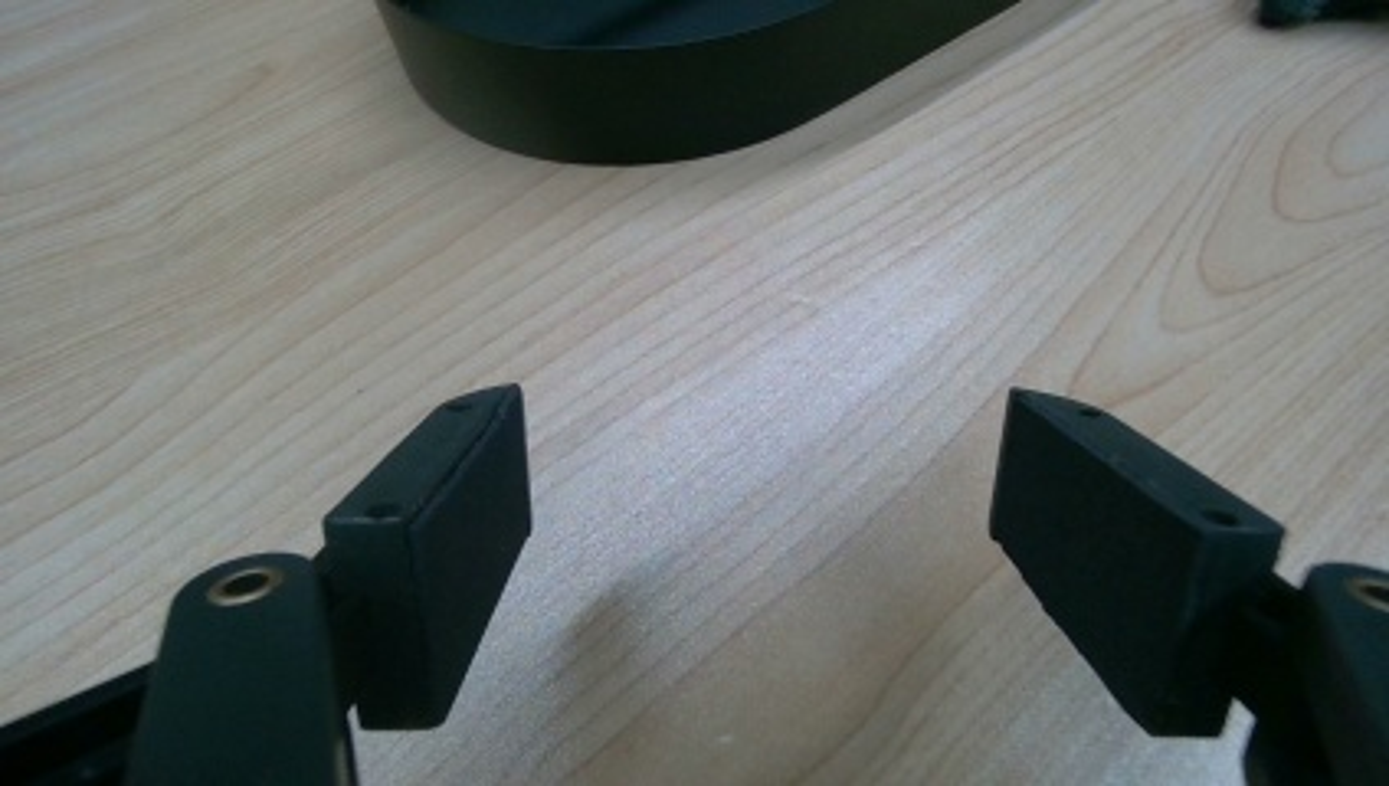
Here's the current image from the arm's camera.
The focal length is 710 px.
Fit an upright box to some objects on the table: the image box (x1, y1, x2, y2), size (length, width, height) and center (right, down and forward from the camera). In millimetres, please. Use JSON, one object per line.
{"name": "black plastic part", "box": [989, 390, 1281, 737], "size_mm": [45, 13, 46], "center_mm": [54, 22, 95]}

